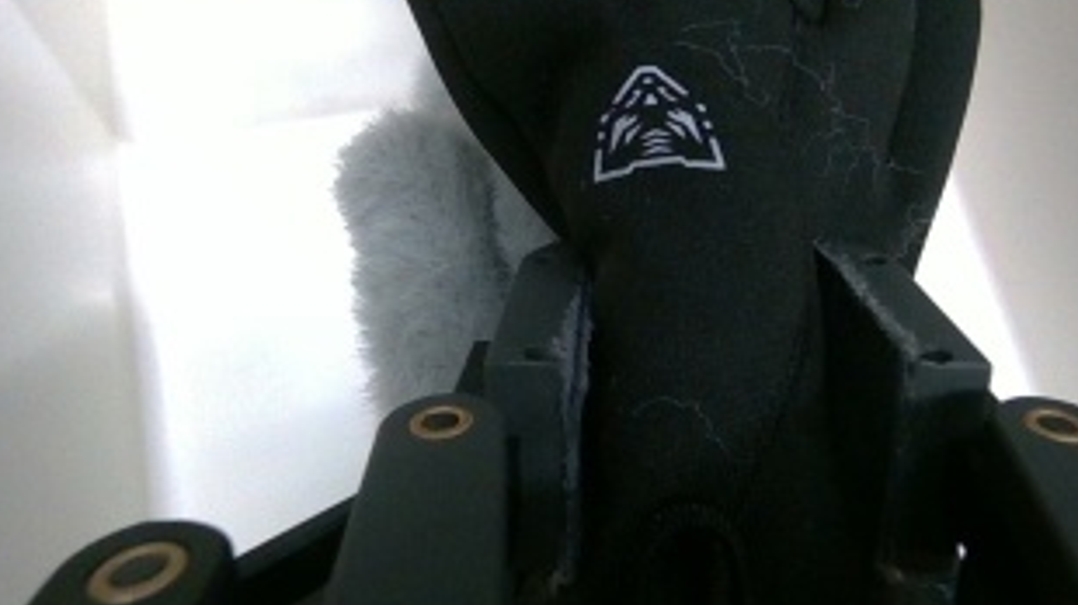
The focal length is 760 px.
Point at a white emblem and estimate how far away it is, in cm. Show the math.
Position in the image: (658, 126)
Endpoints: (600, 127), (708, 115)
Size in the image = √((708 − 600)² + (127 − 115)²) = 109 px
Real size ≈ 1.4 cm
Depth = focal length × real size ÷ size in the image = 760 × 1.4 ÷ 109 = 9.8 cm
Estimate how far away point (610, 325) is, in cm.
8.7
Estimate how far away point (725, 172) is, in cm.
9.2
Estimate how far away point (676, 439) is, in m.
0.080
